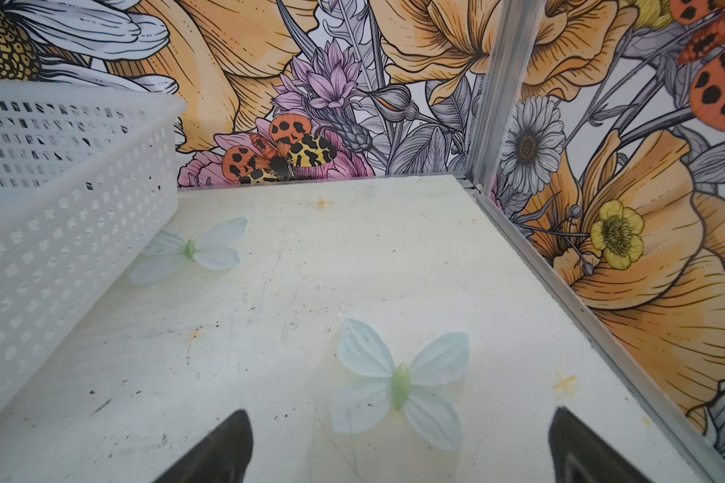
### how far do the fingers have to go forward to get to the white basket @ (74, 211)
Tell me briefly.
0.123 metres or so.

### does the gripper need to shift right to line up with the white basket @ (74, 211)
Nope.

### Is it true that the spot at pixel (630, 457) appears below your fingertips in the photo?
Yep.

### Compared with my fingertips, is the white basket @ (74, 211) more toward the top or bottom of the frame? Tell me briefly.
The white basket @ (74, 211) is closer to the top edge than the fingertips.

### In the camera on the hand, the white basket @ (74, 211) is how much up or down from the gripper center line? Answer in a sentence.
That's 0.026 metres up, gripper frame.

